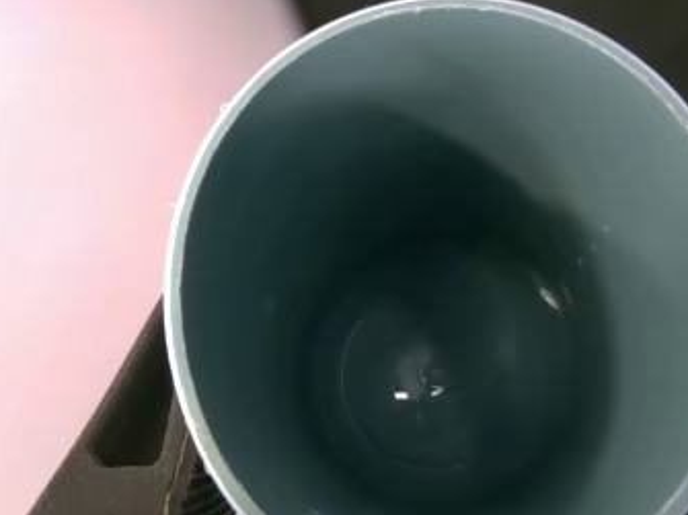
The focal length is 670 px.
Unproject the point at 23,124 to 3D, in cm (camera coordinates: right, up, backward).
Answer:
(-18.4, 7.6, -39.3)

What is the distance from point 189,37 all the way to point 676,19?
0.28 meters

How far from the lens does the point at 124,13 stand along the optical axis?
41.0cm

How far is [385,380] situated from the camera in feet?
0.47

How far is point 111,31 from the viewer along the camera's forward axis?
408 millimetres

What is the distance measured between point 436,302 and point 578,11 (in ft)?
0.69

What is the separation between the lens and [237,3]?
0.43 m

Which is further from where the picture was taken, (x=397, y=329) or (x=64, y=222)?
(x=64, y=222)

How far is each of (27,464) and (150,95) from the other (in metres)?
0.24

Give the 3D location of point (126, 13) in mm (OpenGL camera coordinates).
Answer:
(-130, 146, -410)

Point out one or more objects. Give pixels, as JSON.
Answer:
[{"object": "teal tumbler", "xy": [461, 317]}]

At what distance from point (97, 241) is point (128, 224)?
21 mm

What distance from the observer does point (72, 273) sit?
0.41m

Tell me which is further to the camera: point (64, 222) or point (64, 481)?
point (64, 222)

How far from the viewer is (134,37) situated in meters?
0.41

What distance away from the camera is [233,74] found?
1.435ft

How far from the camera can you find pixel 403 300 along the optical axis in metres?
0.14

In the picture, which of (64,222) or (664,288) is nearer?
(664,288)
